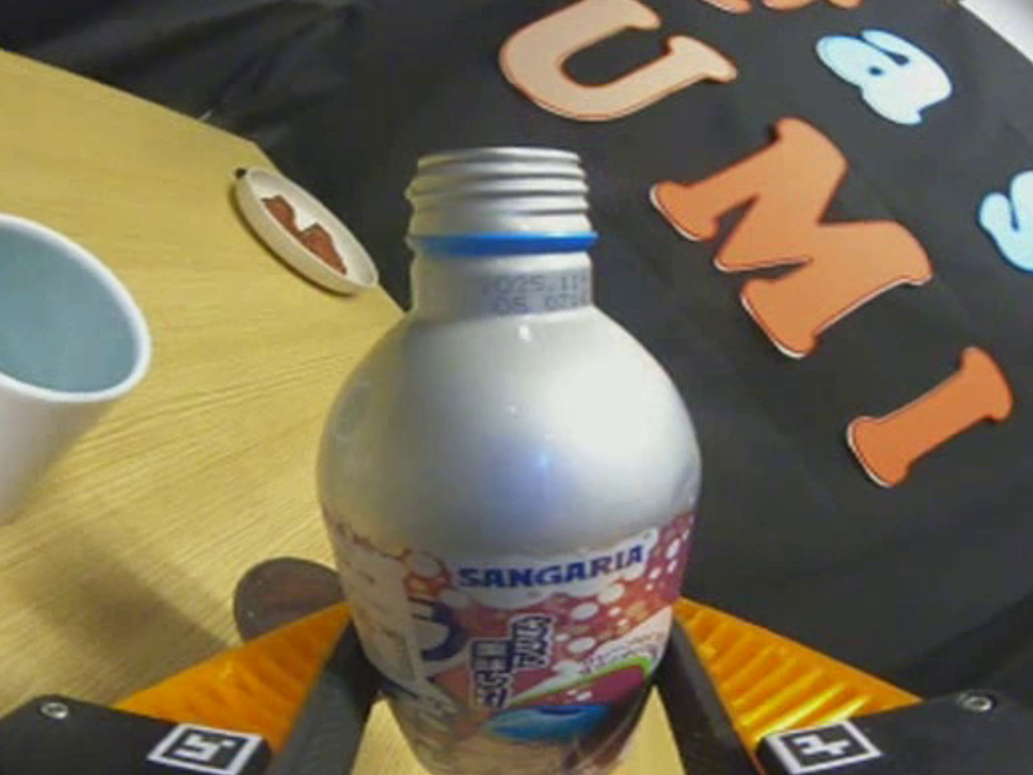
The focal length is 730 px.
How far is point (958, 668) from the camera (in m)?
0.83
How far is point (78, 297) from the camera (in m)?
0.19
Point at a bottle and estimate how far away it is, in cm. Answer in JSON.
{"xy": [512, 461], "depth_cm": 8.6}
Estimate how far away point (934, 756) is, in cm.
6.0
